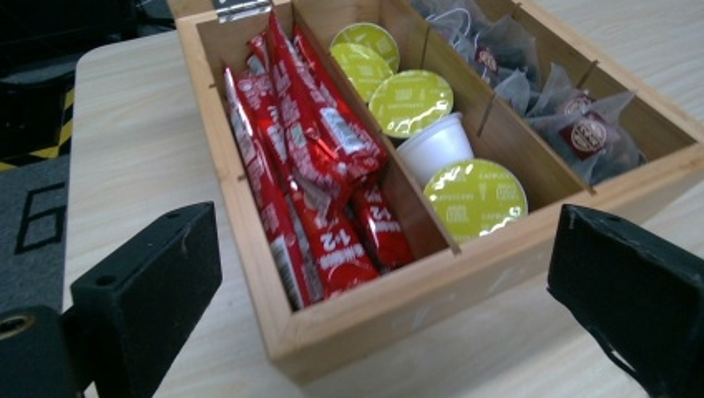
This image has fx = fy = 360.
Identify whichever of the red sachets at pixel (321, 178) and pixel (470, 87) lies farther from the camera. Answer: Pixel (470, 87).
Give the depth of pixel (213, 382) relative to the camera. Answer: 18.5 cm.
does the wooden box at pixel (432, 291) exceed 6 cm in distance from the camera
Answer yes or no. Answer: Yes.
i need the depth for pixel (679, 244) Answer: 22.3 cm.
